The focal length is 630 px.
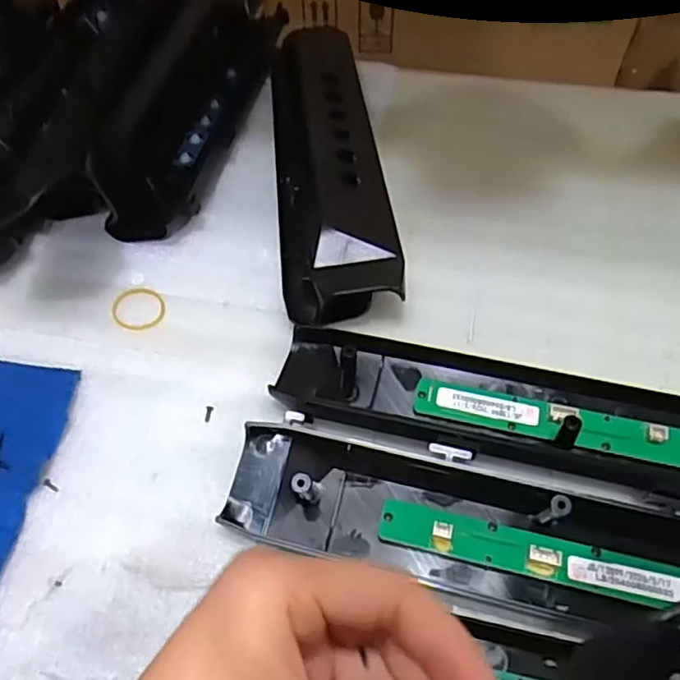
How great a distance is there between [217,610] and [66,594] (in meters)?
0.133

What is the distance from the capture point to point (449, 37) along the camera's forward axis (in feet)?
3.178

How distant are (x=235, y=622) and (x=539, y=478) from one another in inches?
6.01

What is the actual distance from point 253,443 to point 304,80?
25.8 centimetres

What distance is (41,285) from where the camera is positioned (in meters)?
0.372

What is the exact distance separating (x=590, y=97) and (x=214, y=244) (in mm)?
307

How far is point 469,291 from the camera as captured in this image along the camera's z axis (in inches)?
14.48

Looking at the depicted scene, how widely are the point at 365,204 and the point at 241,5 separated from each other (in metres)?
0.255

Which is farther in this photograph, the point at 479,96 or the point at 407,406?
the point at 479,96

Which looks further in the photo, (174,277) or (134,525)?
(174,277)

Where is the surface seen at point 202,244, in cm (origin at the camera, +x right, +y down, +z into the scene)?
(-8.5, -5.9, 39.0)

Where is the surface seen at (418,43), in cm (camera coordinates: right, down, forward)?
(12.0, -45.6, 97.4)

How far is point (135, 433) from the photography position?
315 mm

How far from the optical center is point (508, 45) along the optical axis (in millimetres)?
984

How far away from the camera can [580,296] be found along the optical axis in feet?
1.205

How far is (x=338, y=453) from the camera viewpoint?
287 millimetres

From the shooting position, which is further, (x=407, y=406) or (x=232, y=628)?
(x=407, y=406)

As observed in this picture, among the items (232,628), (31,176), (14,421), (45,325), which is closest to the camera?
(232,628)

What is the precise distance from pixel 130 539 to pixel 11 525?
0.178 feet

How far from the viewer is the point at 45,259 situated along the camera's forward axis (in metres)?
0.386

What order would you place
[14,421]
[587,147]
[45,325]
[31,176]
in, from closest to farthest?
[31,176]
[14,421]
[45,325]
[587,147]

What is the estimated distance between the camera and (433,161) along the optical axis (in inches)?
17.28

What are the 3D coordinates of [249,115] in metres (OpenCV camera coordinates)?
(-0.067, -0.165, 0.466)
